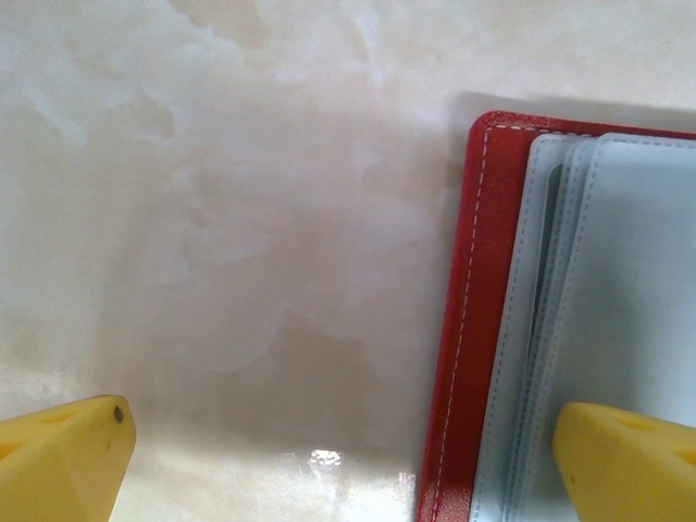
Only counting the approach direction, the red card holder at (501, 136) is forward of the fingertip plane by 0.026 m.
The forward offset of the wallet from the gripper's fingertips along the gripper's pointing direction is 0.006 m.
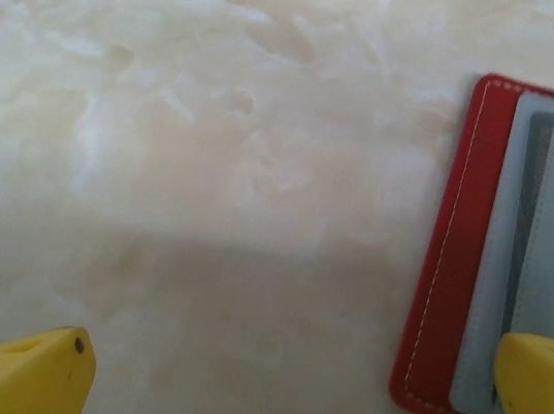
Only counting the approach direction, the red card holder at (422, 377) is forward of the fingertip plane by 0.008 m.
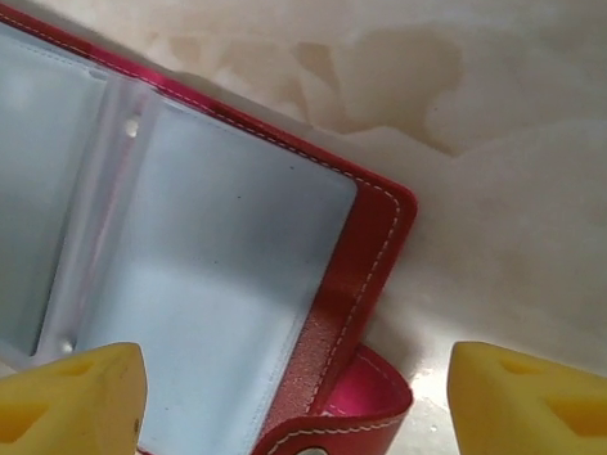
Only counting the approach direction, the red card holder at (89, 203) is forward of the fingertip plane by 0.056 m.
